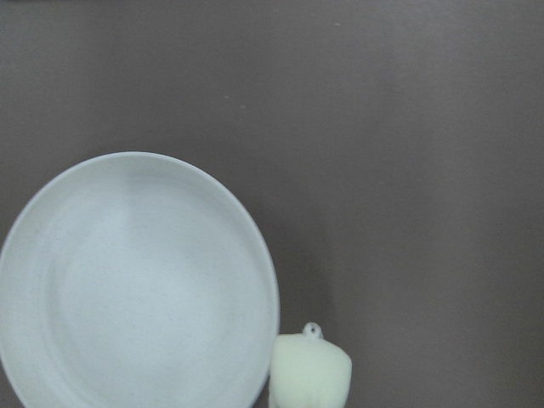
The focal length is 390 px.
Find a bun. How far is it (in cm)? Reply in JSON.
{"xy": [311, 371], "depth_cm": 16.5}
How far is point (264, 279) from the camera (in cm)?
25.7
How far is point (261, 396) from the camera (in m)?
0.266
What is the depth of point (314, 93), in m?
0.276
